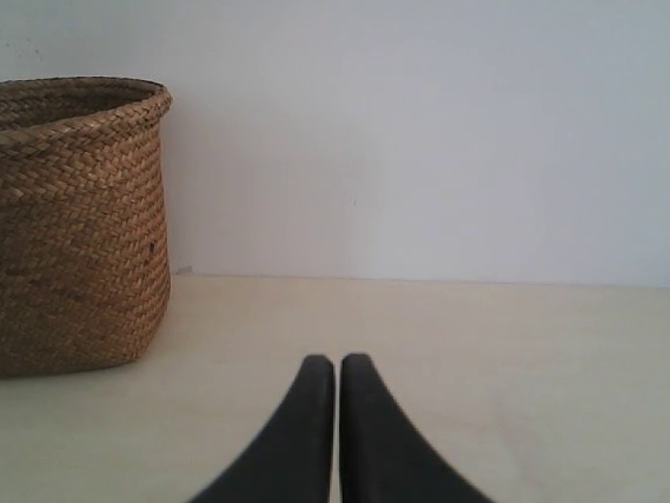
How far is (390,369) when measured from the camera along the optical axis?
548 millimetres

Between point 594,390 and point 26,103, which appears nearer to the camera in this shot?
point 594,390

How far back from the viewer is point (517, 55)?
22.61 inches

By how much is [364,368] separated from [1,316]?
480mm

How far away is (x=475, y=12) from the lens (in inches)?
22.01

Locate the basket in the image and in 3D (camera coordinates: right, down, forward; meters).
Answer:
[65, 223], at (-0.216, -0.023, 0.471)

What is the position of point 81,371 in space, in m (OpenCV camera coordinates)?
(-0.234, 0.111, 0.549)

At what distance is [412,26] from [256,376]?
0.370 m

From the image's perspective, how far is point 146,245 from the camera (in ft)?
1.768

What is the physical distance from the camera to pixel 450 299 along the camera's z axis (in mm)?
664

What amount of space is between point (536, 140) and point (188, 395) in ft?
1.411

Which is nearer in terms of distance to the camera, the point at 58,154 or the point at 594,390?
the point at 58,154

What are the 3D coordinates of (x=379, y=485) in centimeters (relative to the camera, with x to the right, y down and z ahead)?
(0.5, 2.9, 7.2)

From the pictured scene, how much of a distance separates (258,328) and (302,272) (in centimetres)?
11.6

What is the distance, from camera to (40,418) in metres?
0.494

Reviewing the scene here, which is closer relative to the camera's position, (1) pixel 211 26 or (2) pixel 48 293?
(2) pixel 48 293

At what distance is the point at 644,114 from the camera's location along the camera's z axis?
592 mm

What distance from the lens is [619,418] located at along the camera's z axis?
48.6 centimetres
